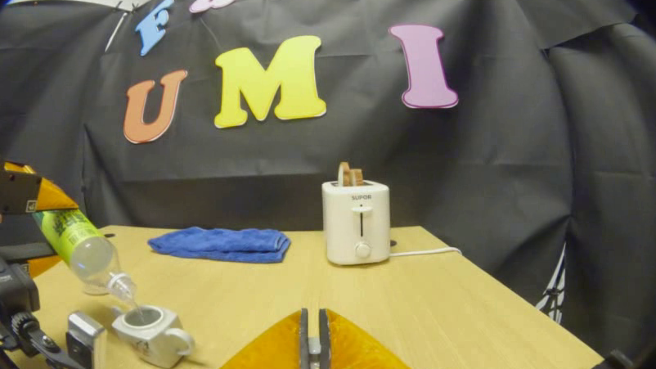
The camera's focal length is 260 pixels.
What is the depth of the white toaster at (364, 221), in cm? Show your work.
Real size ≈ 12.7 cm
Opposite edges: (323, 223), (390, 221)
Size in the image = sqrt((390 - 323)^2 + (223 - 221)^2) = 67 px
Depth = focal length * real size / size in the image = 260 * 12.7 / 67 = 49.3 cm
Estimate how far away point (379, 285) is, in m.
0.393
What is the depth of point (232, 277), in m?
0.443
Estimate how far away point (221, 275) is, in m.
0.451
